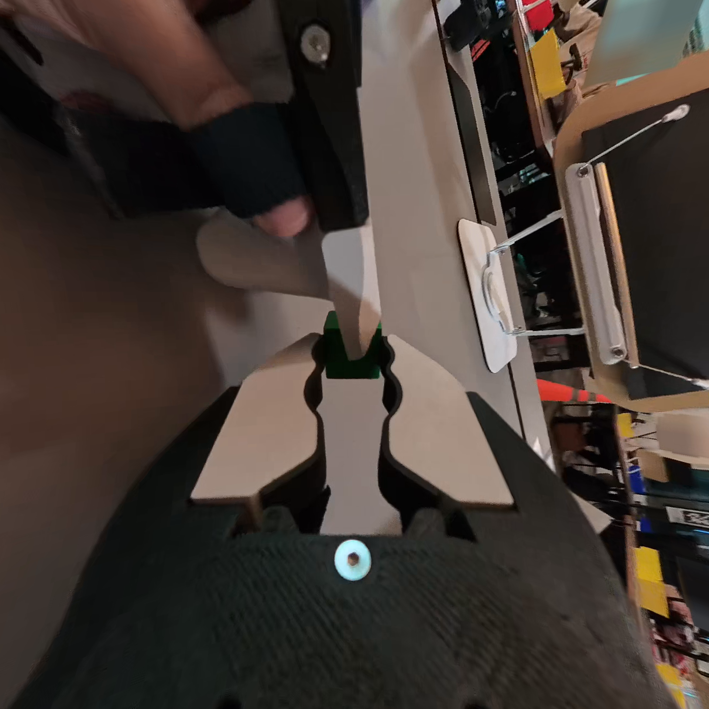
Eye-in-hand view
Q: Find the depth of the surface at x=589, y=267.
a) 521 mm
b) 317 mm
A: b)
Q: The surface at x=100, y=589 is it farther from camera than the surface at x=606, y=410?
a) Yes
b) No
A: b)
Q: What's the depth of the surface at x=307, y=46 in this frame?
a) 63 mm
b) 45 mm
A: a)
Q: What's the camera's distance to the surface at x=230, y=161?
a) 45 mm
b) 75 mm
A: b)
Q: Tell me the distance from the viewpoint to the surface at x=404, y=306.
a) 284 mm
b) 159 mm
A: a)
